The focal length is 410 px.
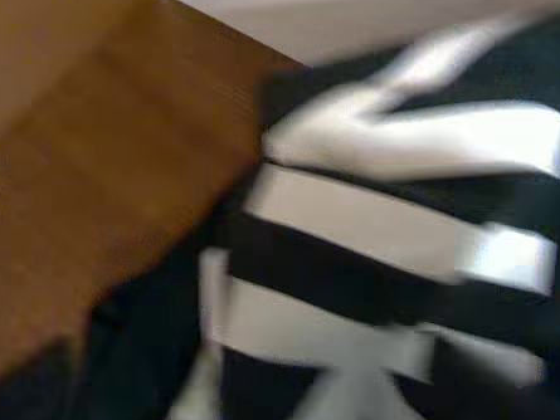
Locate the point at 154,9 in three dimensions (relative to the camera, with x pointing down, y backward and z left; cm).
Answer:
(-15.9, -31.7, 10.0)

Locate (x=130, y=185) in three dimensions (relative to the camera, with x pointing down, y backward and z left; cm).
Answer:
(-1.6, -25.9, 9.7)

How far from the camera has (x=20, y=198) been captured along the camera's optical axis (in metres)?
0.258

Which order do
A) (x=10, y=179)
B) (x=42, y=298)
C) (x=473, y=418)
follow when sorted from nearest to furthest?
1. (x=473, y=418)
2. (x=42, y=298)
3. (x=10, y=179)

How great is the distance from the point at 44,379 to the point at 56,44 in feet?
0.979

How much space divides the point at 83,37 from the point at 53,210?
0.142 meters

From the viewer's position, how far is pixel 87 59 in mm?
302

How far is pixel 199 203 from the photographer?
0.252m

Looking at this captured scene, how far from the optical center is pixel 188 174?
26.0cm

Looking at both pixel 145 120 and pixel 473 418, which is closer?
pixel 473 418

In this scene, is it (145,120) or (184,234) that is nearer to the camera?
(184,234)

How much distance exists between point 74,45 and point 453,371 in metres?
0.331

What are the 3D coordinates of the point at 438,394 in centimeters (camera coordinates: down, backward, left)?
(3.8, -8.5, -3.2)

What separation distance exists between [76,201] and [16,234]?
0.042 m

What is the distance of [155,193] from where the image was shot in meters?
0.256

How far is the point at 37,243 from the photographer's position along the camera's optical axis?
0.807 feet

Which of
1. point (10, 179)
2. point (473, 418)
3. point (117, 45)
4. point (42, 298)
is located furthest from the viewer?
point (117, 45)

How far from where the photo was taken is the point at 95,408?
19.9 cm

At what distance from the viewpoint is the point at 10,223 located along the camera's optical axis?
25.1 centimetres

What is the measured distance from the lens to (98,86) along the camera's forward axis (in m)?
0.291

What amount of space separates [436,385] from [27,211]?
0.260 meters

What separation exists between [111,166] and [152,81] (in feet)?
0.237
